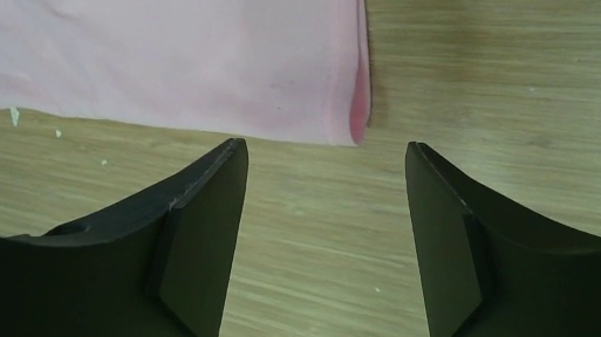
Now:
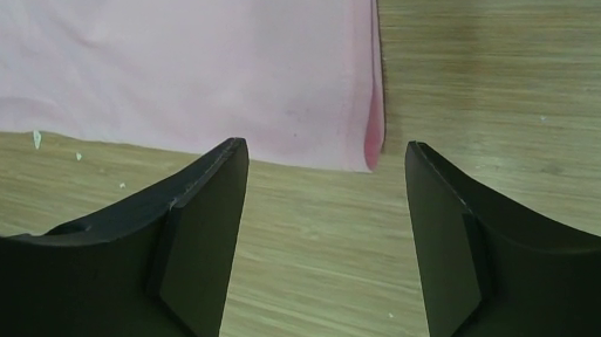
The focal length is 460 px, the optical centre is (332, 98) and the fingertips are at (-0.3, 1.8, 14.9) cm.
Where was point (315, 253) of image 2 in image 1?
[301, 228]
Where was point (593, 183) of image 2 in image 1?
[581, 155]
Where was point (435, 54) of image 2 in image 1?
[422, 24]
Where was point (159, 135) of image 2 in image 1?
[141, 110]
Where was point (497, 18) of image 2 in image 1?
out of view
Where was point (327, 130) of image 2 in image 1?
[312, 104]
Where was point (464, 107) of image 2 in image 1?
[452, 78]
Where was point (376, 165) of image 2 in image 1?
[362, 139]
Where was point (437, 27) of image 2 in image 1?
out of view
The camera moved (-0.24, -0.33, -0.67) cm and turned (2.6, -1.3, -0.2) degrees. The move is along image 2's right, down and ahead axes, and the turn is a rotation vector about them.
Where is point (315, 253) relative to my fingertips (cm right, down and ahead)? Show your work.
Same point in image 1: (301, 228)
Lens distortion: small
Without the rotation = (301, 228) rotated by (-2.6, 1.3, 0.2) degrees = (311, 251)
Disparity in x = 311 − 315 = -4 px, too small to triangulate
Depth by eye ≈ 27.2 cm
Right of the camera = (x − centre x) × depth ÷ focal length = (315 − 332) × 27.2 ÷ 460 = -1.0 cm
Down from the camera = (y − centre y) × depth ÷ focal length = (253 − 98) × 27.2 ÷ 460 = 9.2 cm
From the fingertips = (right, down, depth) − fingertips = (-1.0, 9.2, 27.2) − (-0.3, 1.8, 14.9) = (-0.7, 7.4, 12.3) cm
If I closed now, would that point be between the fingertips? no
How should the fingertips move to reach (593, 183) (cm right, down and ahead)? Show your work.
Same point in image 1: (581, 155)
Lens distortion: small
Without the rotation = (581, 155) rotated by (-2.6, 1.3, 0.2) degrees = (596, 178)
Disparity in y = 178 − 183 = -5 px, too small to triangulate
Depth by eye ≈ 20.5 cm
Right of the camera ≈ 11.8 cm
Down from the camera ≈ 3.8 cm
From the fingertips = (right, down, depth) − fingertips = (11.8, 3.8, 20.5) − (-0.3, 1.8, 14.9) = (12.1, 2.0, 5.6) cm
If I closed now, would that point be between the fingertips? no
